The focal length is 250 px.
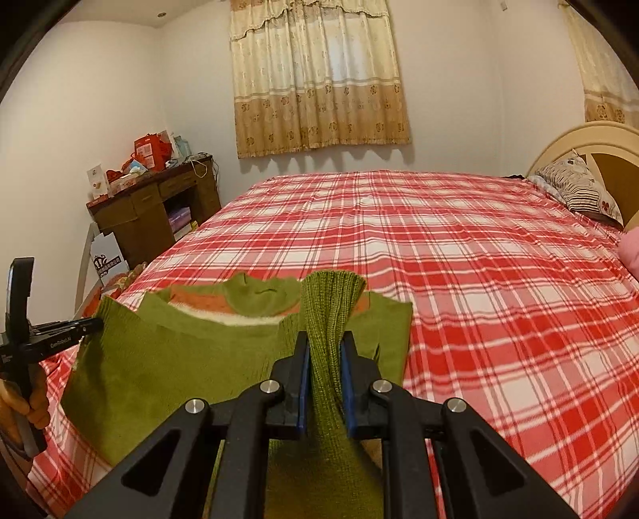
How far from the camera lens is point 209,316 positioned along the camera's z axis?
347 mm

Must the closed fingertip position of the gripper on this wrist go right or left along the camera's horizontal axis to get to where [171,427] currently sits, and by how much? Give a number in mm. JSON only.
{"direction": "left", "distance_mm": 46}

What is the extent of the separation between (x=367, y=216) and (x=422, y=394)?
502 millimetres

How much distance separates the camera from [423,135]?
168.3 centimetres

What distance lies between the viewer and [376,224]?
587mm

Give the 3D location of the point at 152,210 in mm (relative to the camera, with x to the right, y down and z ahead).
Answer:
(-1170, -444, 1367)

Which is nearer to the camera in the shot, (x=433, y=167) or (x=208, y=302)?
(x=208, y=302)

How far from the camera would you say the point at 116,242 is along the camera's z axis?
51.52 inches

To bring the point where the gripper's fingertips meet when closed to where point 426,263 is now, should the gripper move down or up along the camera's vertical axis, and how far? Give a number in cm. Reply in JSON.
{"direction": "up", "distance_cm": 5.7}

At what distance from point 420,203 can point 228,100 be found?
204.7 cm

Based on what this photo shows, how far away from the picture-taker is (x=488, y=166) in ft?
5.478

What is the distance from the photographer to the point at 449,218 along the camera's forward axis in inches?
23.16

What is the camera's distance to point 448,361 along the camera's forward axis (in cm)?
24.5

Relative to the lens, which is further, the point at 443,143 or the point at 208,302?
the point at 443,143

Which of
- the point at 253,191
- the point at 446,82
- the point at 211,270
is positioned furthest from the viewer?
the point at 446,82

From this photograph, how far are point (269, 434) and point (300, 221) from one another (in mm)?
623

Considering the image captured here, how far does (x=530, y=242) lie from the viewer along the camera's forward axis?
0.440 m

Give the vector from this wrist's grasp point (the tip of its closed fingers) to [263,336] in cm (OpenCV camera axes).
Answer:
(-7.5, 4.1, 16.9)

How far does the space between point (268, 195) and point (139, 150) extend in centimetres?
164.9

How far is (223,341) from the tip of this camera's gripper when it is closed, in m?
0.210

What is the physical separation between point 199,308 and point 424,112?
212.1cm

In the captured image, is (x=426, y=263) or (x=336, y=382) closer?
(x=336, y=382)

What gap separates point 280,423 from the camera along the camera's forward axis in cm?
6.4

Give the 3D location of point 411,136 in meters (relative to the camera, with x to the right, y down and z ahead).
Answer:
(0.750, -1.150, 1.710)

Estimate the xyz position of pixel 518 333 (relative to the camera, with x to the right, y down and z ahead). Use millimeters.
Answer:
(271, 81, 251)

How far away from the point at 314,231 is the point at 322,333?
0.496 metres

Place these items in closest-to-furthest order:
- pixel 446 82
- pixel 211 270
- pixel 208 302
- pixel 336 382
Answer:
pixel 336 382 < pixel 208 302 < pixel 211 270 < pixel 446 82
